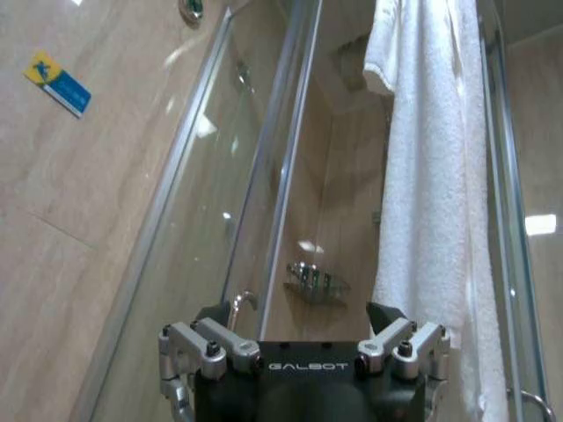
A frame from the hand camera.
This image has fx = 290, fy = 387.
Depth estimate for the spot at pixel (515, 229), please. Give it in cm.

approx. 68.7 centimetres

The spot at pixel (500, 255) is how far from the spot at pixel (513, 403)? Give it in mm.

approx. 230 millimetres

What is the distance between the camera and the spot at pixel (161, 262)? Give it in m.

approx. 0.786 metres

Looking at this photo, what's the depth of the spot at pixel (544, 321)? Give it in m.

approx. 0.906 metres

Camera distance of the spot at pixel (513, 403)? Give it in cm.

approx. 56.3 centimetres

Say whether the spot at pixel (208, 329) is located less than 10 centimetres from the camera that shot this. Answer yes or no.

no

